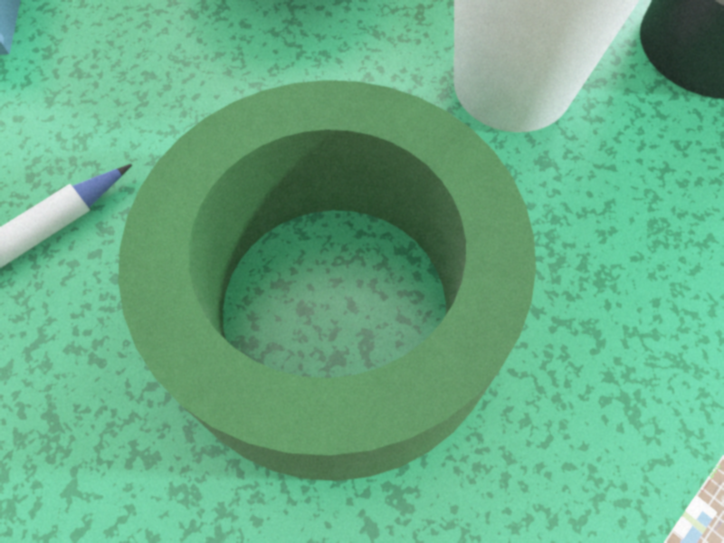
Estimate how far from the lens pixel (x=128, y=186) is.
Approx. 243 millimeters.
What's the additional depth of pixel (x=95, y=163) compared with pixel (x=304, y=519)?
Approx. 53 millimeters.
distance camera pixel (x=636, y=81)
Approx. 263 millimeters.
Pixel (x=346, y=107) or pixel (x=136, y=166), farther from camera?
Pixel (x=136, y=166).
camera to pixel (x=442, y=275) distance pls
Approx. 221 millimeters.
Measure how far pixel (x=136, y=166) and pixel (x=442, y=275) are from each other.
Approx. 123 millimeters.
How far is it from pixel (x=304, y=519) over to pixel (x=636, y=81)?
Approx. 209 millimeters.
